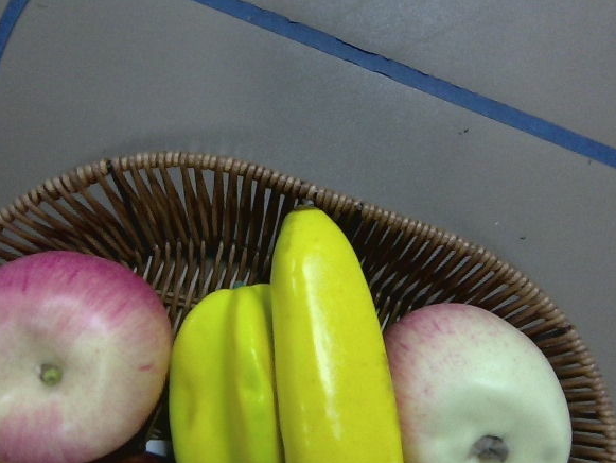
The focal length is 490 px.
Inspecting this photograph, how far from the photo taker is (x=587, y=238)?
261 mm

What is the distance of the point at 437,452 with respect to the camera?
17.2cm

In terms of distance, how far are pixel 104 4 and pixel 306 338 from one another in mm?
211

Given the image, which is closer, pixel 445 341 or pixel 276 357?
pixel 276 357

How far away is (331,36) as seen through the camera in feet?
0.847

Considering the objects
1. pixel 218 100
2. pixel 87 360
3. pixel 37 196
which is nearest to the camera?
pixel 87 360

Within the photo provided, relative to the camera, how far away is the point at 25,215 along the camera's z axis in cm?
20.9

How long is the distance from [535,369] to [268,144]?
15.8 cm

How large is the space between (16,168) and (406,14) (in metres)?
0.216

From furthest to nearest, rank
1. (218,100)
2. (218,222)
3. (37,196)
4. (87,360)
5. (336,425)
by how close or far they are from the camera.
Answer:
(218,100), (218,222), (37,196), (87,360), (336,425)

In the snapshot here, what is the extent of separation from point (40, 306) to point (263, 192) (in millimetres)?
95

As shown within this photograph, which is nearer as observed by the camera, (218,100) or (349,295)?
(349,295)

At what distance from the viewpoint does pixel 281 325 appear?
15.4cm

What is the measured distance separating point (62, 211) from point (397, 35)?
0.187m

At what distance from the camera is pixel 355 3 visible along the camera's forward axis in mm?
261

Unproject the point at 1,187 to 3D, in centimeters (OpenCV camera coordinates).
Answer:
(-15.3, -2.2, 24.3)

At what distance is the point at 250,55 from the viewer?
25.6 cm

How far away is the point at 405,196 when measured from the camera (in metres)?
0.256

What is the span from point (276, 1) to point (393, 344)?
185 millimetres

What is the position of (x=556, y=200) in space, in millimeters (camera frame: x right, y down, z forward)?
(132, -17, 261)

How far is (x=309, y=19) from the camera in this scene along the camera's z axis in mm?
259

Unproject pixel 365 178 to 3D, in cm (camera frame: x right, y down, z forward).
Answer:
(3.0, -2.7, 25.5)

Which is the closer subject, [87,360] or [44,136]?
[87,360]
